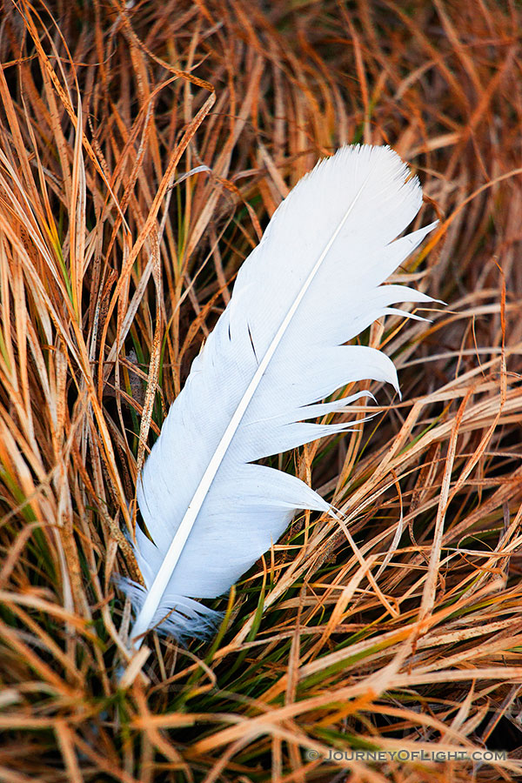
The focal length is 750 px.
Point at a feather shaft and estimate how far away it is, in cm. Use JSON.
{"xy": [271, 383], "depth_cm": 18.2}
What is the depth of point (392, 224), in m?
0.18
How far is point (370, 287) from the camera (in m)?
0.18
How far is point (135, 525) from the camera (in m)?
0.18
